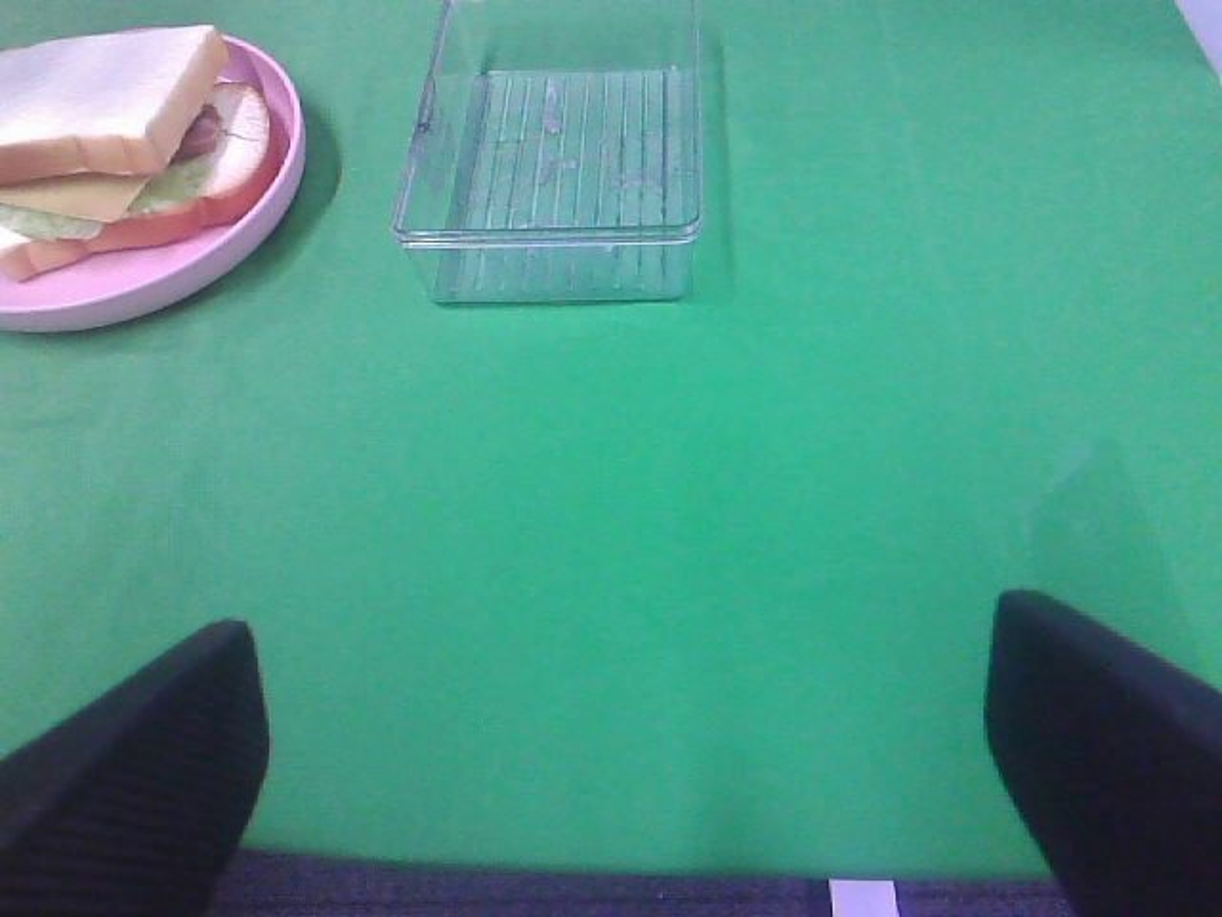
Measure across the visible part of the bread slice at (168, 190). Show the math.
True size ≈ 12.7 cm
Endpoints: (47, 271), (270, 123)
Size in the image = √((270 - 47)² + (271 - 123)²) = 268 px
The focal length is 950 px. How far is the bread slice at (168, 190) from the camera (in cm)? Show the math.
Distance from the camera = focal length · true size / size in the image = 950 · 12.7 / 268 = 45.0 cm
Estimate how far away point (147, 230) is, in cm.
45.6
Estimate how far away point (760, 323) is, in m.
0.424
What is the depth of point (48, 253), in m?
0.451
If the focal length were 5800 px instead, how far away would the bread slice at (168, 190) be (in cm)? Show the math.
Distance from the camera = focal length · true size / size in the image = 5800 · 12.7 / 268 = 274.9 cm
